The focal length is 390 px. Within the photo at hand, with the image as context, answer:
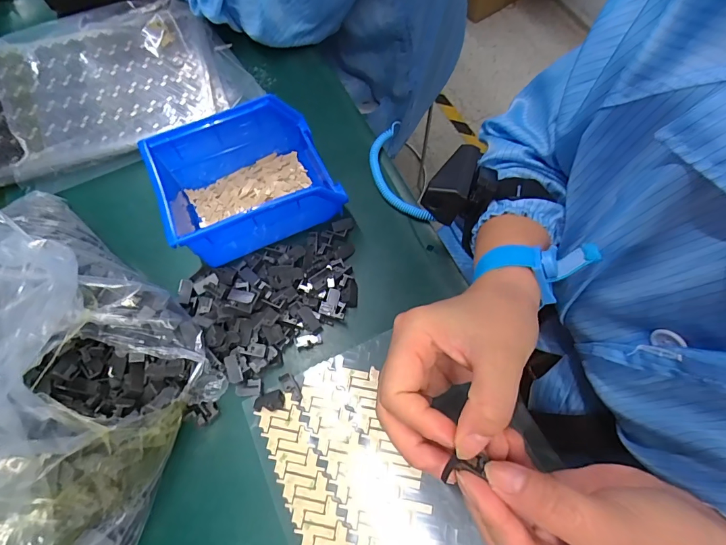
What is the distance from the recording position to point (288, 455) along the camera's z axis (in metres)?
0.286

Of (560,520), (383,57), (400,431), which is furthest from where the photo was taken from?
(383,57)

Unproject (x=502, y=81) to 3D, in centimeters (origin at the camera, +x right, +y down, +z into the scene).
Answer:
(55.7, -76.2, 153.2)

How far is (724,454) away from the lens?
20.2 centimetres

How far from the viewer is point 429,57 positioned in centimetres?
69.1

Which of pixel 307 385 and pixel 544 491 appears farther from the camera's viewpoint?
pixel 307 385

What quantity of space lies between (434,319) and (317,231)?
18.0cm

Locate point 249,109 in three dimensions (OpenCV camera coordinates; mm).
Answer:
(-97, -140, 328)

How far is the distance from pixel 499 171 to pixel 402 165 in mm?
1041

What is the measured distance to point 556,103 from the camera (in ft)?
0.897

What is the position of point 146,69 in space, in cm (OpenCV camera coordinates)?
(-23.6, -22.1, 41.6)

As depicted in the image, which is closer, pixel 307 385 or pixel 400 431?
pixel 400 431

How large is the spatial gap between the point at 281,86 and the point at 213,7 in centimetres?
9.9

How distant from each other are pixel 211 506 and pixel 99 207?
11.11 inches

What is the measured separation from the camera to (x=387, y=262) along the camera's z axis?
1.142 feet

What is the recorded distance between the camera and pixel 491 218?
11.09 inches

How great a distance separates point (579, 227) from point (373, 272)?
0.162 metres

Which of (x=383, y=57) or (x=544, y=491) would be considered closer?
(x=544, y=491)

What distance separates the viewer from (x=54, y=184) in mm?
364

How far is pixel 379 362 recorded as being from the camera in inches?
12.28

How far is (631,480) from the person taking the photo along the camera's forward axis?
7.75 inches

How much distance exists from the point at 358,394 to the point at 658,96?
0.859 ft

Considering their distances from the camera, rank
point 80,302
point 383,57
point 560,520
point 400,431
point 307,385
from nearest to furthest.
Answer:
point 560,520, point 400,431, point 80,302, point 307,385, point 383,57
